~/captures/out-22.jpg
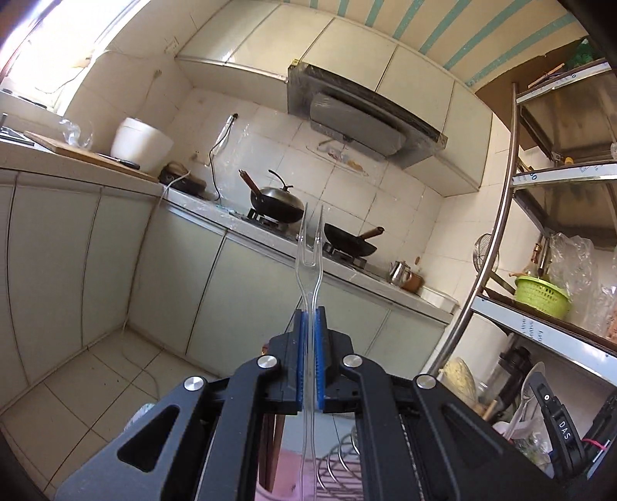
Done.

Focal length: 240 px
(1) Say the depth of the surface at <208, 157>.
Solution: Looks like 143 cm.
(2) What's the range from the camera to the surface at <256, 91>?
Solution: Roughly 125 cm from the viewpoint.
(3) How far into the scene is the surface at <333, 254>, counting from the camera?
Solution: The depth is 129 cm.
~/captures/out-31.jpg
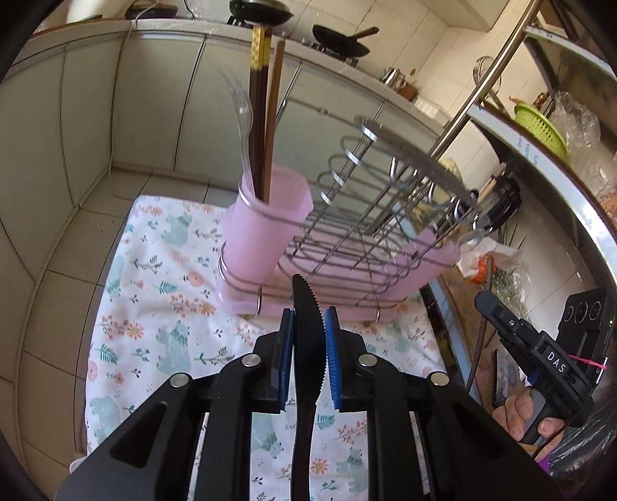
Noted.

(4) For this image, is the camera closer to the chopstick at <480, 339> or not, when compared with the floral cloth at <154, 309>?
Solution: Yes
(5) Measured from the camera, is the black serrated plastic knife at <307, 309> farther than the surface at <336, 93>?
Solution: No
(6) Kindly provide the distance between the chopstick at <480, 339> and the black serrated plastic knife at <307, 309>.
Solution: That's roughly 20 cm.
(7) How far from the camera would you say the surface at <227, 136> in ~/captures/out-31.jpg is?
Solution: It's about 90 cm away.
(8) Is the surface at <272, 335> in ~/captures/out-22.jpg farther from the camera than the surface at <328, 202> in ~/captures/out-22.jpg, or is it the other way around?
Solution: The surface at <328, 202> in ~/captures/out-22.jpg is the farther one.
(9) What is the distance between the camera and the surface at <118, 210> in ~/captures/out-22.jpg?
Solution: Maybe 65 cm.
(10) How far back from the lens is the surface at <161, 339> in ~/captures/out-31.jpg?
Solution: It's about 21 cm away.
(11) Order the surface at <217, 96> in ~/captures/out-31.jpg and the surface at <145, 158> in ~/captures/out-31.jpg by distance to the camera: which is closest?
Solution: Looks like the surface at <217, 96> in ~/captures/out-31.jpg.
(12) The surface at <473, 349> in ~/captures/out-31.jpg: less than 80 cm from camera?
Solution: Yes
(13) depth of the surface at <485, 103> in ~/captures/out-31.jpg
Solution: Somewhere near 41 cm.
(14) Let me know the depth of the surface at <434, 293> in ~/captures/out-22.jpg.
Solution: That's 114 cm.
